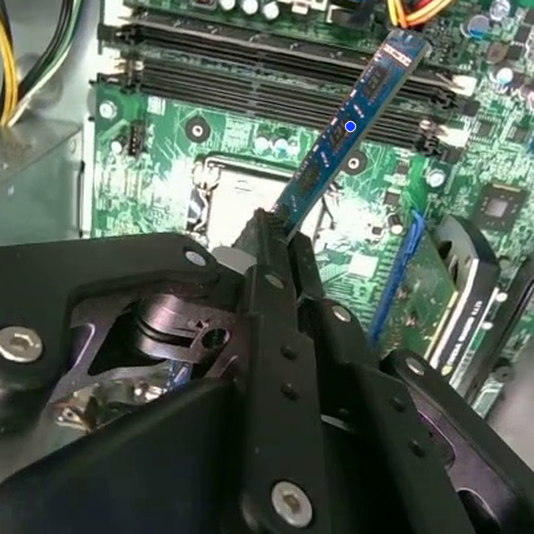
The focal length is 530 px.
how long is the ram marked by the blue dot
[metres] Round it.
0.06 m
